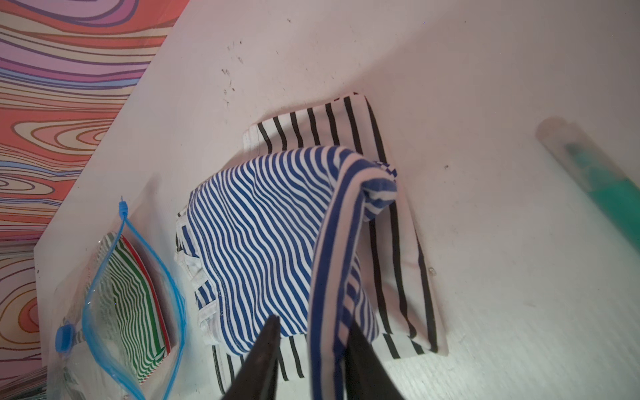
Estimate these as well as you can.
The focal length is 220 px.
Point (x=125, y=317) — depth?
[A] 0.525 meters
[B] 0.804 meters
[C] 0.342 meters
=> C
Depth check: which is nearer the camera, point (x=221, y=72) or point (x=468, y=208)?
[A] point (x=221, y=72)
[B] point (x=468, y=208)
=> B
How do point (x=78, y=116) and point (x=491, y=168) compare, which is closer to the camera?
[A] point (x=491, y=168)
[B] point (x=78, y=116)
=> A
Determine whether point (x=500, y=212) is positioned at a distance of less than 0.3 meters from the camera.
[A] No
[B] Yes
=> B
